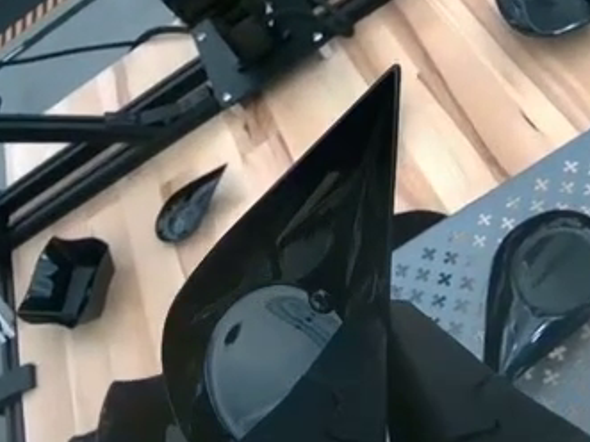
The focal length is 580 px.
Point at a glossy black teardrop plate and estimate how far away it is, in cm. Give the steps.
Position in the image: (182, 214)
Opposite edges: (159, 238), (220, 177)
Size in pixels = √((220 − 159)² + (238 − 177)²) = 86 px
Real size ≈ 8.2 cm
Depth = focal length × real size ÷ size in pixels = 580 × 8.2 ÷ 86 = 55.3 cm
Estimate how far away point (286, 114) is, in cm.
56.1
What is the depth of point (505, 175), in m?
0.44
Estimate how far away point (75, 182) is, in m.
0.62
